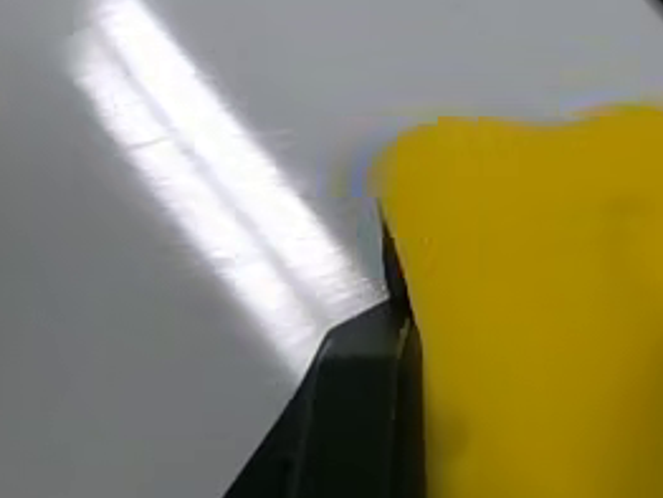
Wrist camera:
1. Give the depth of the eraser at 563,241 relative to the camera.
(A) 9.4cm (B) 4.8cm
A
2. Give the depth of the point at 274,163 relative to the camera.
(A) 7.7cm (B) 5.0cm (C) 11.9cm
C
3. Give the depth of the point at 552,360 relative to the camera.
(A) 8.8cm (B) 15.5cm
A
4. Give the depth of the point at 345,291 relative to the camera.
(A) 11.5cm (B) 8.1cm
A
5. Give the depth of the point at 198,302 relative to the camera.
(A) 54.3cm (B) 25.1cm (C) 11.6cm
C
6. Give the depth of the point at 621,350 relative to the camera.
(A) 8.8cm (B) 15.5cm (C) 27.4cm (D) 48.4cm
A
